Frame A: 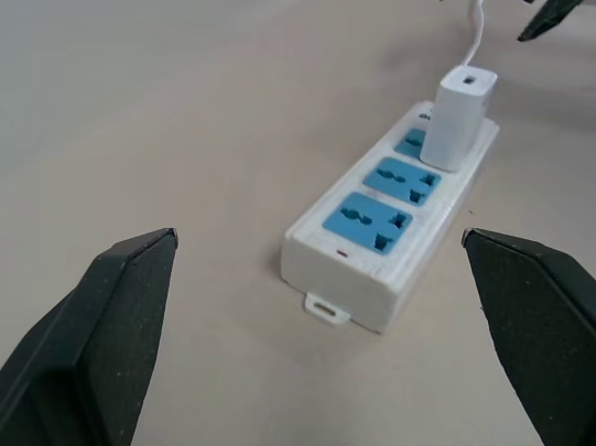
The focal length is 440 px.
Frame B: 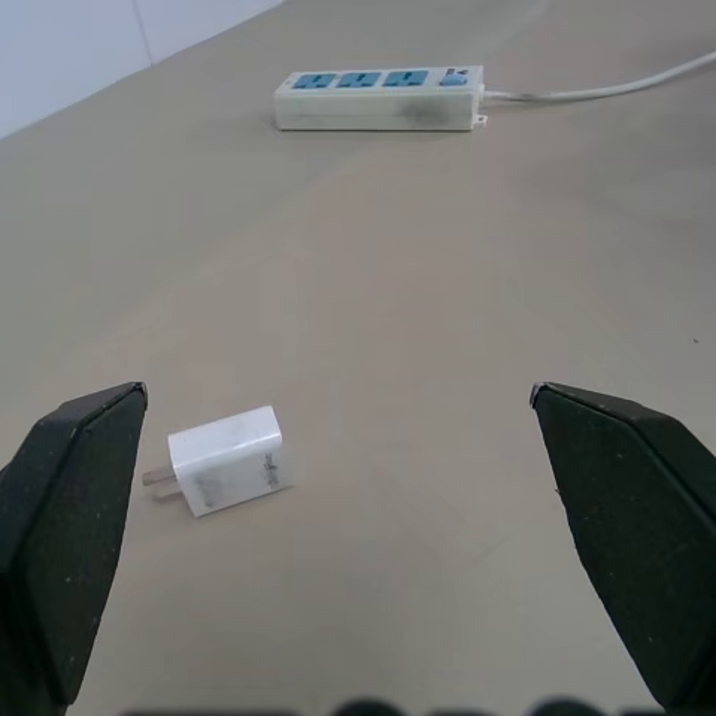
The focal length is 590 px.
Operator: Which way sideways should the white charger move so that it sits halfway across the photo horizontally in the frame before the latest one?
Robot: Left.
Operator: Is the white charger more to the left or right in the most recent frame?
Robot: Left.
